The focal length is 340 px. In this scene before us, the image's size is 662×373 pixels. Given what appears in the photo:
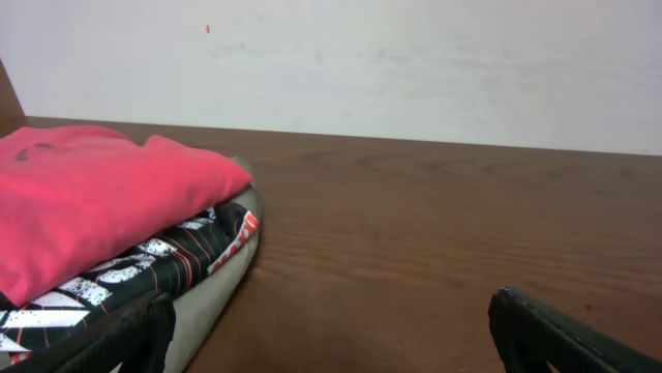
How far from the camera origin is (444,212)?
431 mm

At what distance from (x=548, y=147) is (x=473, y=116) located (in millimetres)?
165

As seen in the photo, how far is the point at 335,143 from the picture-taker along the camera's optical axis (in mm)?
585

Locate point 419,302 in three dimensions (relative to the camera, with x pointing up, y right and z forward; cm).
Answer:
(-10.5, 7.8, 30.8)

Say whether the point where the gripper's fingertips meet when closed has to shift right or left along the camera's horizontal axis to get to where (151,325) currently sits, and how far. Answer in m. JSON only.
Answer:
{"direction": "left", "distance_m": 0.045}

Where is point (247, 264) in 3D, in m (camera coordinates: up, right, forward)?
(-0.069, -0.077, 0.300)

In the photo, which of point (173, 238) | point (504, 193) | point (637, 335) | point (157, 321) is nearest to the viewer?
point (157, 321)

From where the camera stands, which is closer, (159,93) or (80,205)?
(80,205)

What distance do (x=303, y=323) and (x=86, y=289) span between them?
15.7cm

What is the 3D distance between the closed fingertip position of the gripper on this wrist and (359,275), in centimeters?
24.3

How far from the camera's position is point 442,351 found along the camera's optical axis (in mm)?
267

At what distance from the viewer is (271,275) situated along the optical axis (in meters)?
0.324

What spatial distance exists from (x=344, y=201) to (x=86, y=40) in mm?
497

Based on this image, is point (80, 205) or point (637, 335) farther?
point (637, 335)

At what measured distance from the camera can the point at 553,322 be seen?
0.232 feet

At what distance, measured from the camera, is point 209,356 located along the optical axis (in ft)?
0.823

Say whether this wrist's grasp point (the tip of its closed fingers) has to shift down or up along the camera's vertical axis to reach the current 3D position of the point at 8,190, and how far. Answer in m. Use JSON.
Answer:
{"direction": "up", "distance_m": 0.032}

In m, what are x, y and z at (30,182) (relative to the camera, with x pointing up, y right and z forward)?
(0.003, -0.211, 0.231)

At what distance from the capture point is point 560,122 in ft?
1.956

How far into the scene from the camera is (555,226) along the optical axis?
1.379 ft

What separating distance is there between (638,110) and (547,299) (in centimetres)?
48.7

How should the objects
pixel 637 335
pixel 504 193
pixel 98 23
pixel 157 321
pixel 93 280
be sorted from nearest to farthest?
pixel 157 321 → pixel 93 280 → pixel 637 335 → pixel 504 193 → pixel 98 23

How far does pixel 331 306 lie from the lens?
298 mm

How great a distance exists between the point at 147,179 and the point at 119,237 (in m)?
0.051

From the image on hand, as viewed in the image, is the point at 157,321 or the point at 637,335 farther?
the point at 637,335

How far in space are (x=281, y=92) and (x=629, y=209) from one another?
1.799 ft

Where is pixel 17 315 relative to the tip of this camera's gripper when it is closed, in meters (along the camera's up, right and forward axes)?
(-0.040, -0.180, 0.095)
